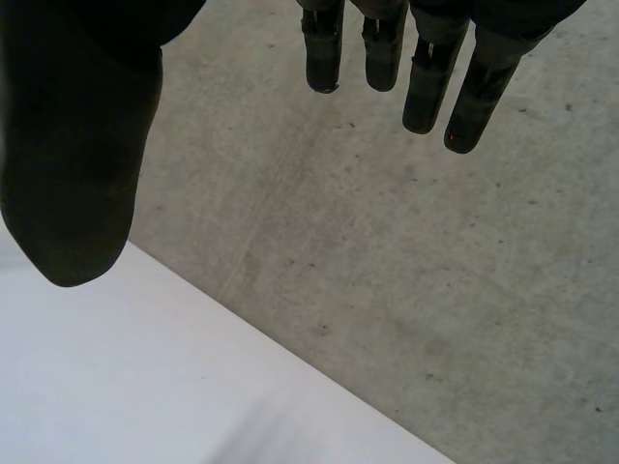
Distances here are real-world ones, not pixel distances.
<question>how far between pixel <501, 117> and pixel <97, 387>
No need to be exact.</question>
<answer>I get 68 cm.</answer>
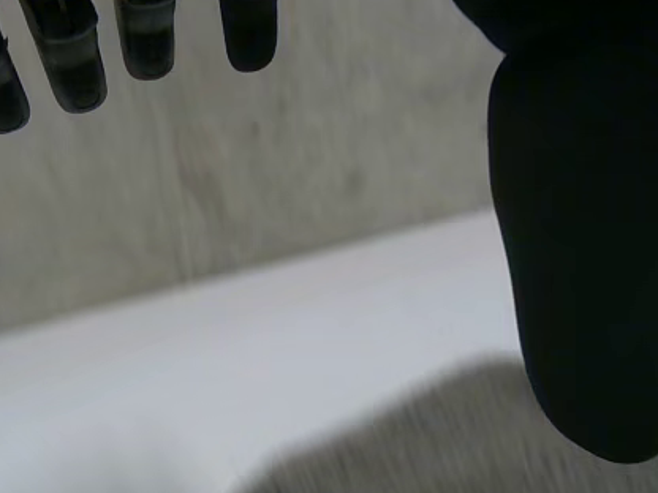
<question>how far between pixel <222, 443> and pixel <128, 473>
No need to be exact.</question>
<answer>I get 5 cm.</answer>
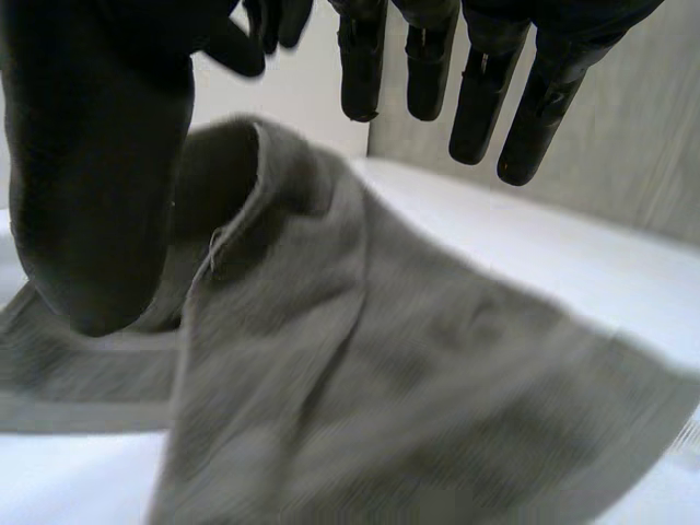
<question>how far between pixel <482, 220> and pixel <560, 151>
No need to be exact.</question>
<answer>I get 18 cm.</answer>
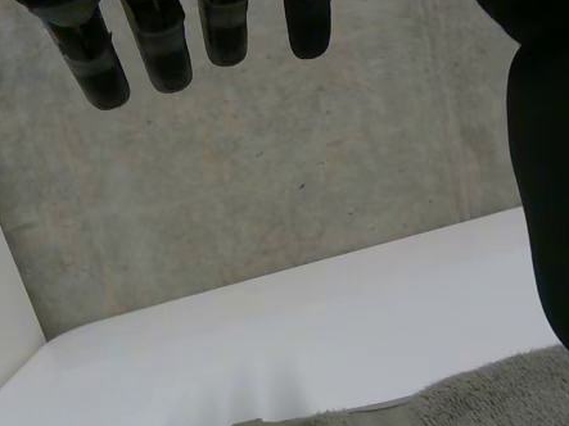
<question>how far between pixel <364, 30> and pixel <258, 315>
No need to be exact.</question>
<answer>I get 37 cm.</answer>
